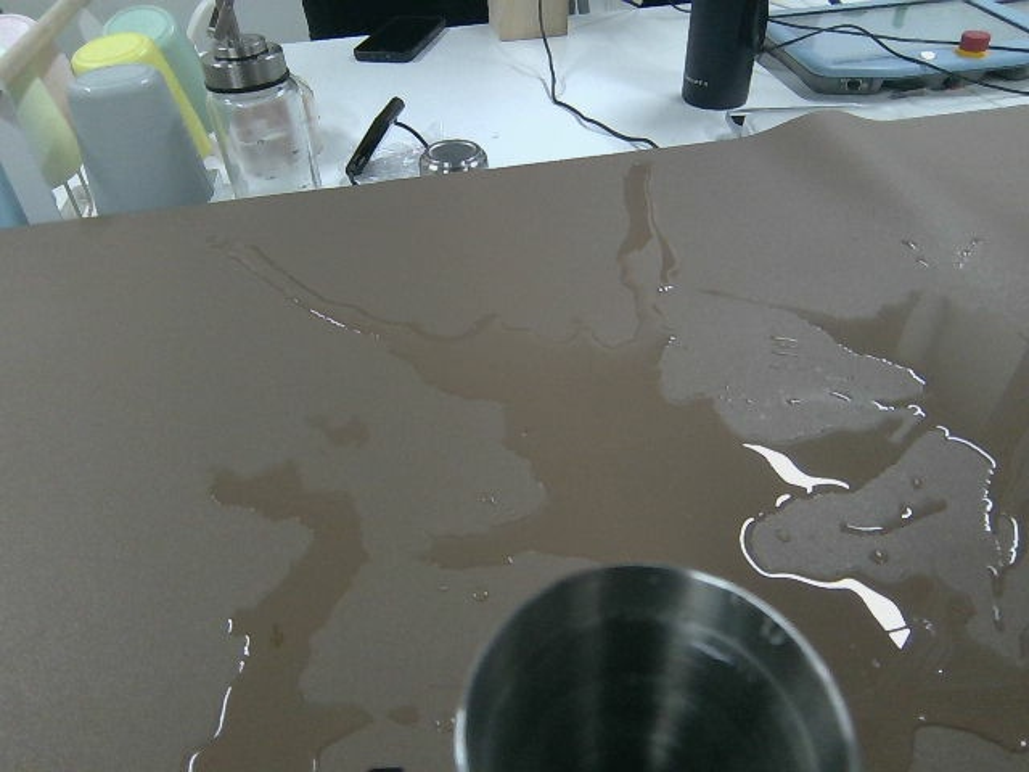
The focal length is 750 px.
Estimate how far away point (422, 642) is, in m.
0.227
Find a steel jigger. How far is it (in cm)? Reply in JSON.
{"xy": [653, 676], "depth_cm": 11.5}
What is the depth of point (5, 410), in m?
0.315
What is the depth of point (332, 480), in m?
0.278
